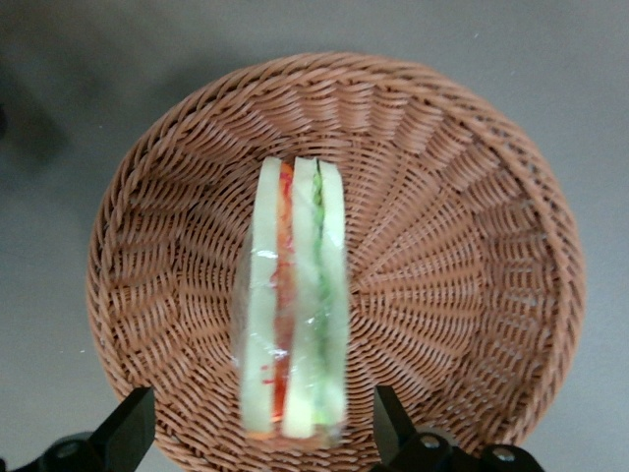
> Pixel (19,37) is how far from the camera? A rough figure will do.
248 millimeters
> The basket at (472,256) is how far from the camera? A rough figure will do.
253 millimeters
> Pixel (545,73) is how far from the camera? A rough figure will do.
243 millimeters
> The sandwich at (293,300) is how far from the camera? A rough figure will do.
182 millimeters
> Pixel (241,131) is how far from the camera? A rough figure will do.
228 millimeters
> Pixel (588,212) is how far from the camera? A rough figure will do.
262 millimeters
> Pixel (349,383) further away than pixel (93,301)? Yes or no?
yes
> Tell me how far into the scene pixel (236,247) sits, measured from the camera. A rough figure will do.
255 millimeters
